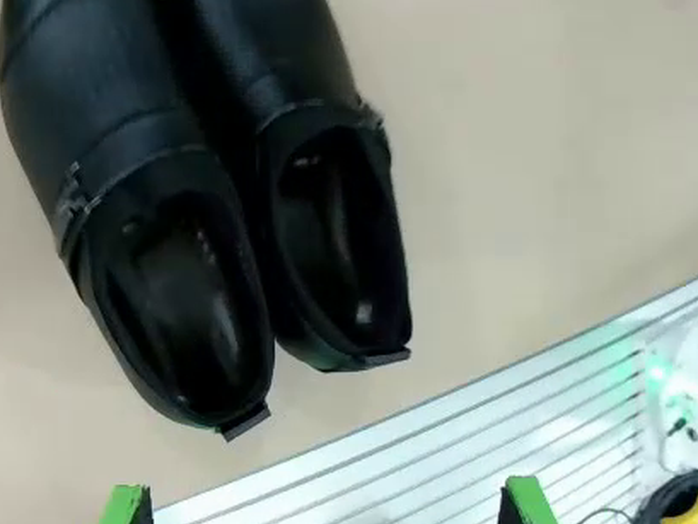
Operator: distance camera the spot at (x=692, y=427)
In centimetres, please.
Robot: About 70.0 cm.
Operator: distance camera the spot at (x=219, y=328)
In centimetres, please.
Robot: About 24.9 cm.
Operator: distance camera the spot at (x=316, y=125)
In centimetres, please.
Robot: About 24.3 cm.
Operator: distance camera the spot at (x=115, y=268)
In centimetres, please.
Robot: About 22.5 cm.
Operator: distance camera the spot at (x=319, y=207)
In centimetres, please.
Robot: About 27.3 cm.
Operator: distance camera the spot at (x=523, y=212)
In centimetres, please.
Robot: About 41.9 cm.
